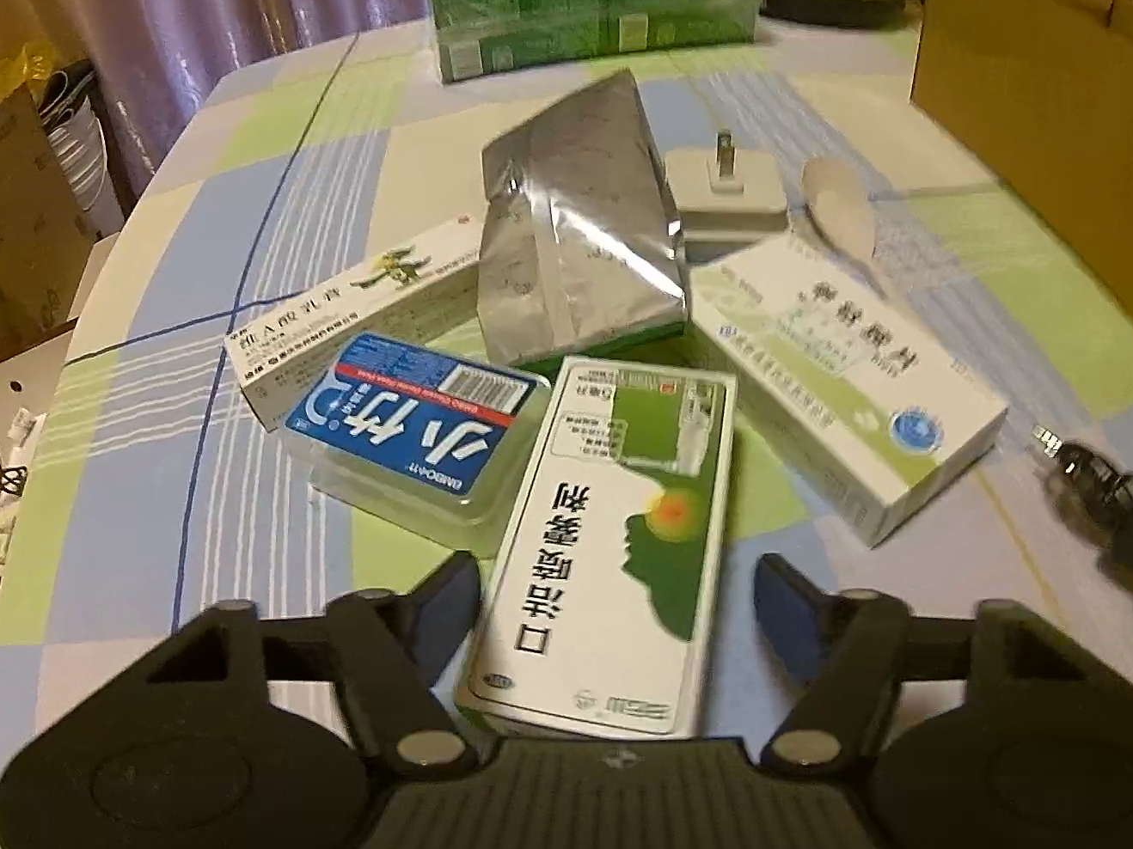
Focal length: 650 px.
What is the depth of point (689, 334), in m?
0.231
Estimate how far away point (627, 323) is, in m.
0.225
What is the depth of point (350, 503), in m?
0.209
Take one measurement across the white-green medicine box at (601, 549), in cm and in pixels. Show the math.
True size: about 5.6 cm
Edge pixels: (505, 535), (718, 567)
Apparent size = sqrt((718 - 505)^2 + (567 - 535)^2) = 215 px
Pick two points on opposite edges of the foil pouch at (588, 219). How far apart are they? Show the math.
True size: about 8.0 cm
Edge pixels: (481, 250), (672, 196)
Apparent size = sqrt((672 - 481)^2 + (250 - 196)^2) = 198 px
